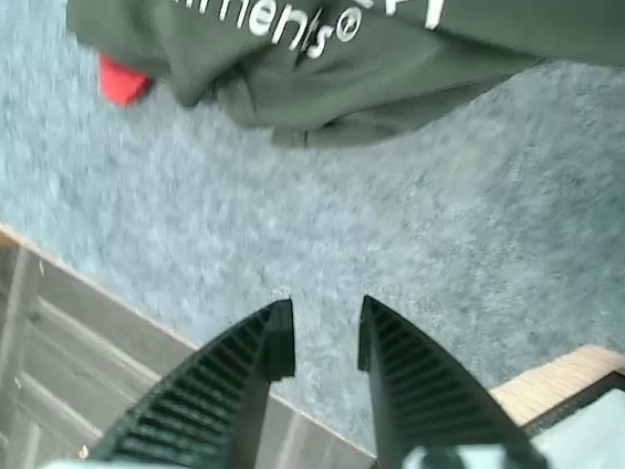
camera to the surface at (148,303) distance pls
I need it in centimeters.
29.3
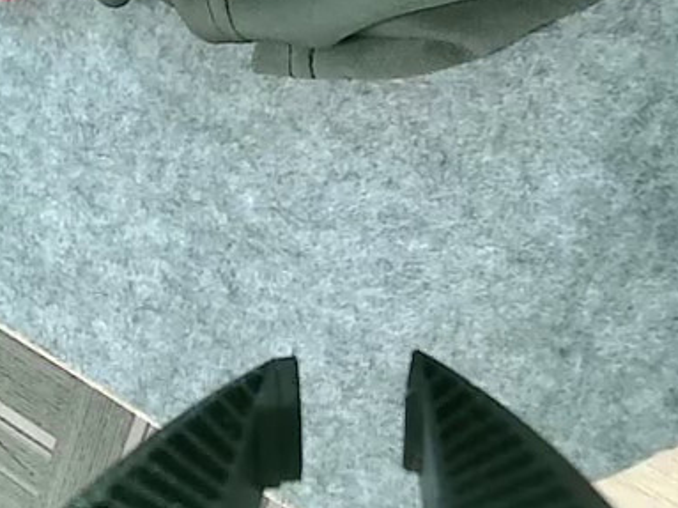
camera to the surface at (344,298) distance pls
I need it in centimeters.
23.4
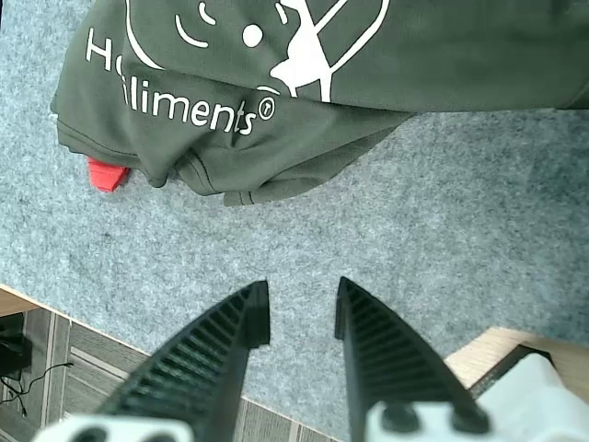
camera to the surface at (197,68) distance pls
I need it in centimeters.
20.4
